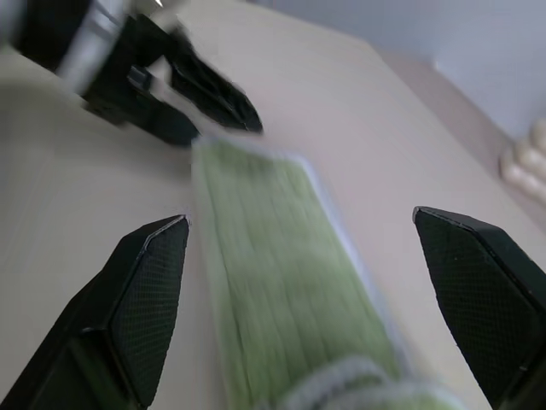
When point (322, 212) and point (277, 313) are compared by distance to the camera, the closer is point (277, 313).
Measured from the camera, the farther of point (526, 207) and point (377, 363) is point (526, 207).
The camera sees the green strip at (273, 282) at a depth of 197 millimetres.
By my estimate, point (73, 79) is 170 millimetres from the camera.
In this image, the depth of point (187, 88) is roughly 219 millimetres.
